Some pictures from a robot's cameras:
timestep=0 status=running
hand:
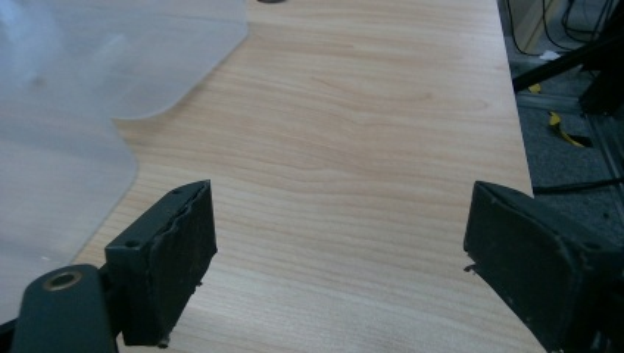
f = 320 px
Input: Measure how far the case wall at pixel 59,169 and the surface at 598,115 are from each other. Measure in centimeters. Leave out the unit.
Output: 157.9
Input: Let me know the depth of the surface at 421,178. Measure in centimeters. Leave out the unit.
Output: 20.5
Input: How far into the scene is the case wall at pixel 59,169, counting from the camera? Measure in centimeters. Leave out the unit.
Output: 16.8
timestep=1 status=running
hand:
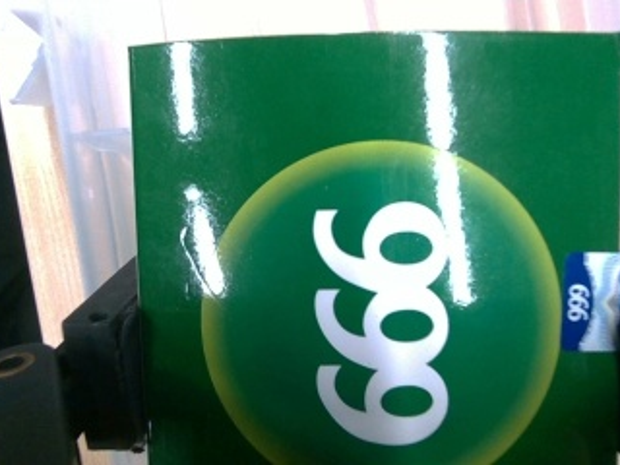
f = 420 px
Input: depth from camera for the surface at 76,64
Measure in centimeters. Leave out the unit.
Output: 18.5
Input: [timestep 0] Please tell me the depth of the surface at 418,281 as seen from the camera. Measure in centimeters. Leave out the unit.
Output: 16.4
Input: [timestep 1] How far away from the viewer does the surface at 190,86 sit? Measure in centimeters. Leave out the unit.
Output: 6.5
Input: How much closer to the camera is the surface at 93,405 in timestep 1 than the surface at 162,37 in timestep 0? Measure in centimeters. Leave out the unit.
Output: 15.2
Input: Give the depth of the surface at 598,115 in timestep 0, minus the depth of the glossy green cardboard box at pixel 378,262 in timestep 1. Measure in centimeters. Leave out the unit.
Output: 111.2
